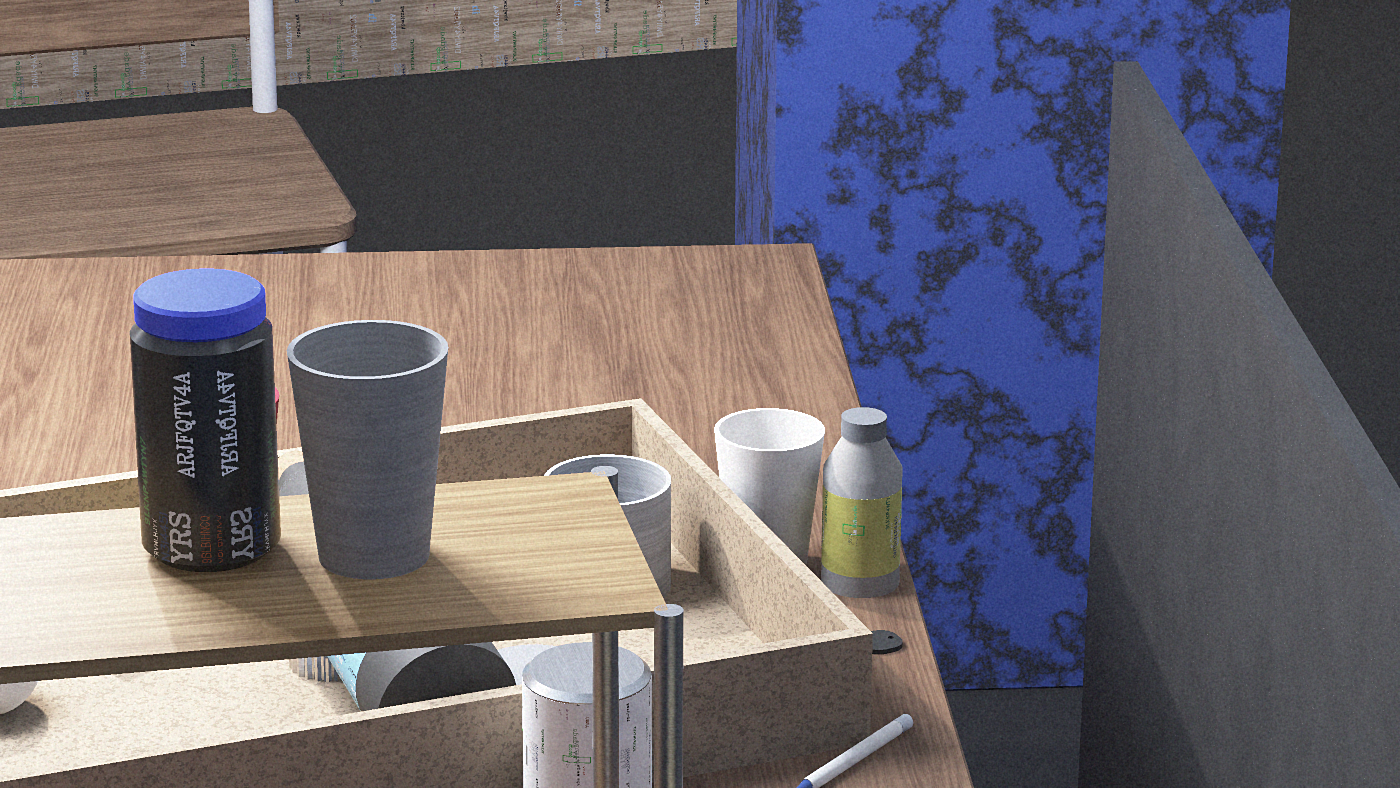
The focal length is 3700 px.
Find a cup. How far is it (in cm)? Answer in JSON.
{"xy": [774, 468], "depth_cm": 243.6}
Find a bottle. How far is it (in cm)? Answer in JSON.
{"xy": [861, 509], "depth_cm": 243.7}
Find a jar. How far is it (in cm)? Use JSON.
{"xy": [205, 420], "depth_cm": 171.2}
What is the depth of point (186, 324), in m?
1.697
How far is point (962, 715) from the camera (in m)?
3.868
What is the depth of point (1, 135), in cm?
417.2
